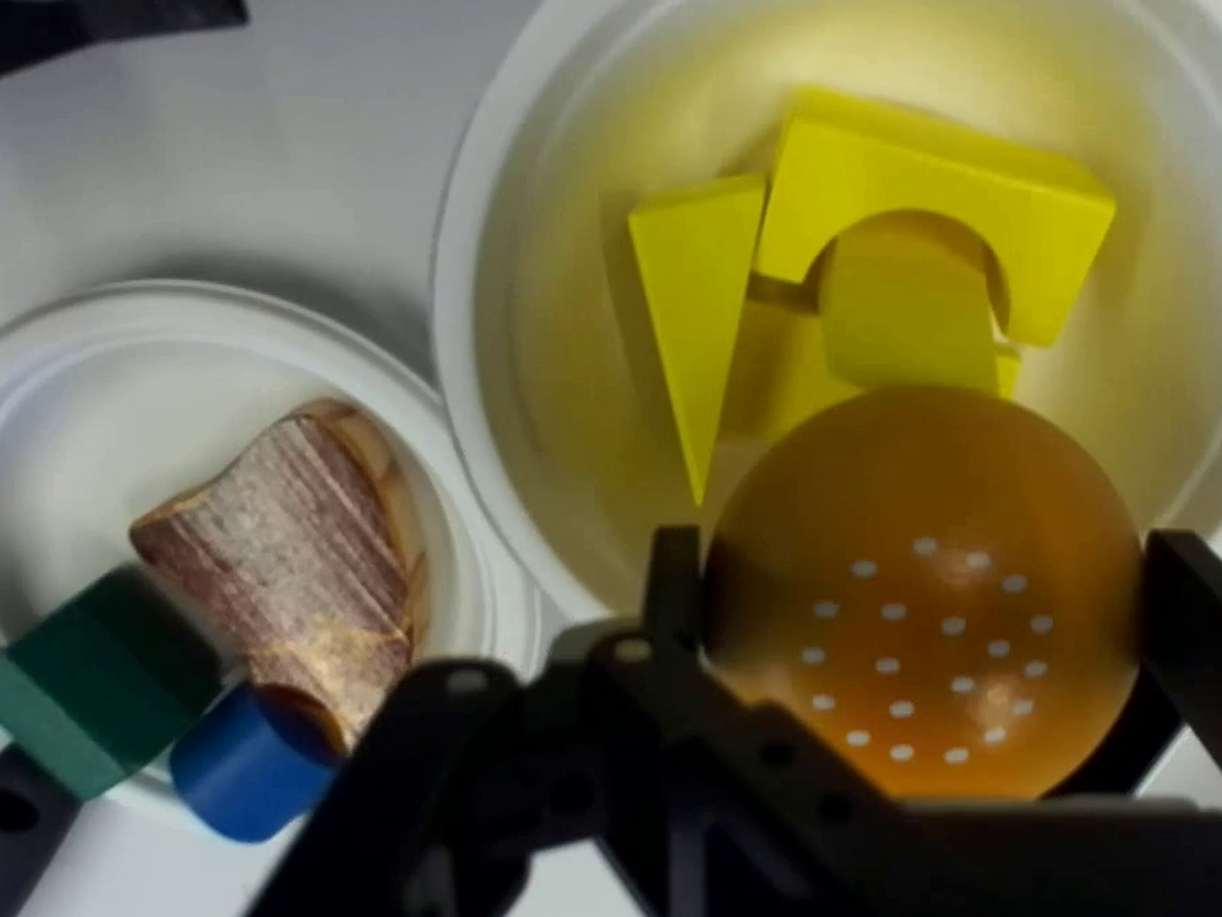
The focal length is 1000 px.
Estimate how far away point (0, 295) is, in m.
0.229
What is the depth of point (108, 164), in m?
0.217
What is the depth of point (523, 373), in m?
0.190
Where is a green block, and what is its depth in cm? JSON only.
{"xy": [98, 689], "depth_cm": 23.0}
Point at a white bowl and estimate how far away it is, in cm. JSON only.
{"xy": [1135, 68], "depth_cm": 17.7}
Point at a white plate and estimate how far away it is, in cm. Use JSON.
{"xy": [98, 410], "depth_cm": 23.3}
